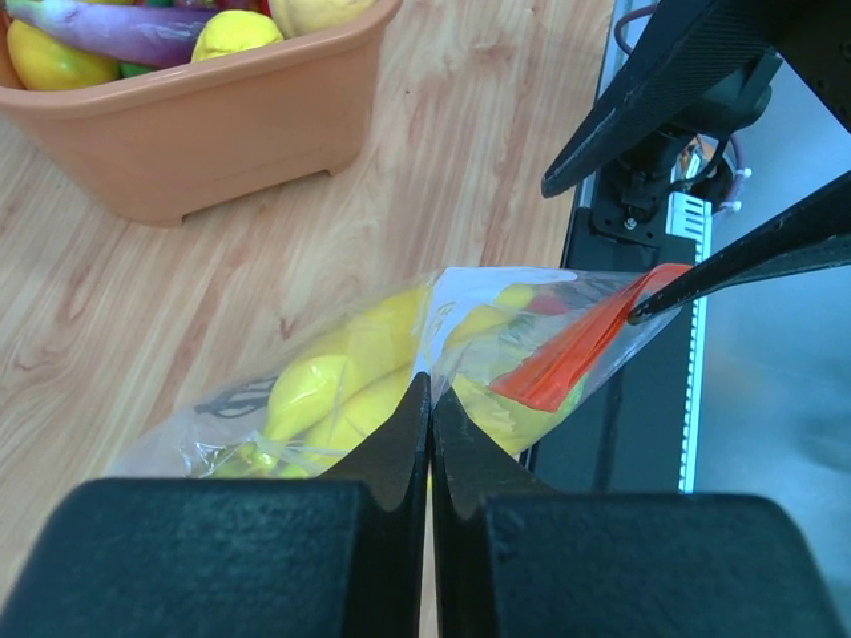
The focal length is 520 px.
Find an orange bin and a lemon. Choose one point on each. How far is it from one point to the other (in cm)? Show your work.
Orange bin: at (164, 145), depth ≈ 31.7 cm
Lemon: at (237, 29), depth ≈ 30.1 cm
Difference in the image plane ≈ 8.1 cm
Depth difference = 31.7 − 30.1 = 1.6 cm
Straight-line distance = √(difference in the image plane² + depth difference²) = √(8.1² + 1.6²) = 8.3 cm
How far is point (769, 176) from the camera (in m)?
0.521
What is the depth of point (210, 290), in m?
0.407
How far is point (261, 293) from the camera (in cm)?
41.2
